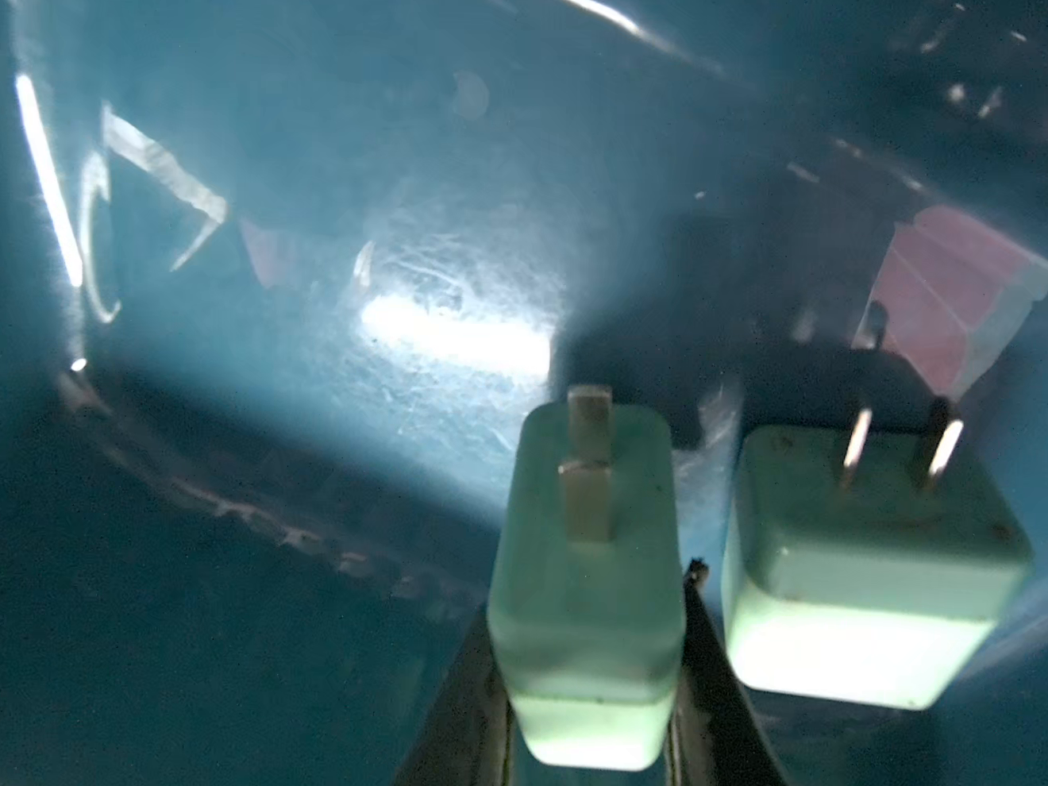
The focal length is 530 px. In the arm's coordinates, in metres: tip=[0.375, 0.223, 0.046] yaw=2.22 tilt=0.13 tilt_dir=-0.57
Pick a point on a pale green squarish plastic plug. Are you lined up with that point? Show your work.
Pale green squarish plastic plug: pixel (583, 610)
Going straight down, the gripper lands at: (584, 650)
Offset right in the picture ≈ 0.001 m
Offset up in the picture ≈ 0.026 m
Picture right, in the arm's axes = (cos(yaw), sin(yaw)) = (cos(2.22), sin(2.22)) = (-0.605, 0.797)
Picture up, in the arm's axes = (-sin(yaw), cos(yaw)) = (-0.797, -0.605)
Move = offset right × picture right + offset up × picture up = 0.001 × (-0.605, 0.797) + 0.026 × (-0.797, -0.605) = (-0.021, -0.015) m
New position = tip + move = (0.375, 0.223) + (-0.021, -0.015) = (0.354, 0.208) m
Length of the move = √((-0.021)² + (-0.015)²) = 0.026 m
Lined up (within 0.02 m)? 0.026 ≥ 0.02, so no
